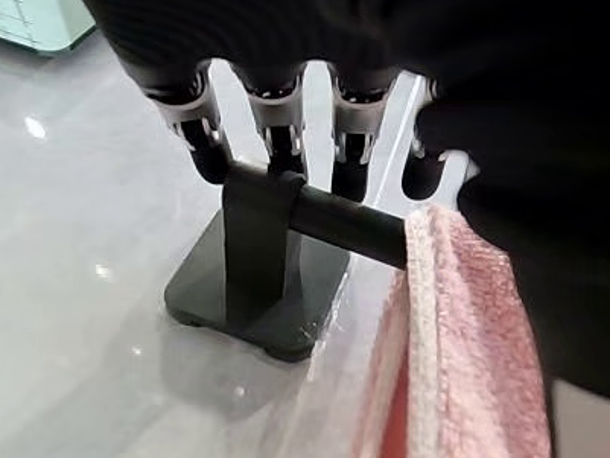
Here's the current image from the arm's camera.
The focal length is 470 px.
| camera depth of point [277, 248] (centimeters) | 19.2 |
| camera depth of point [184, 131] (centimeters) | 16.1 |
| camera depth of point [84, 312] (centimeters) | 22.7 |
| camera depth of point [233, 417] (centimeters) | 20.2 |
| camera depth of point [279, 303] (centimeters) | 22.2 |
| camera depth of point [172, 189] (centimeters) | 27.7 |
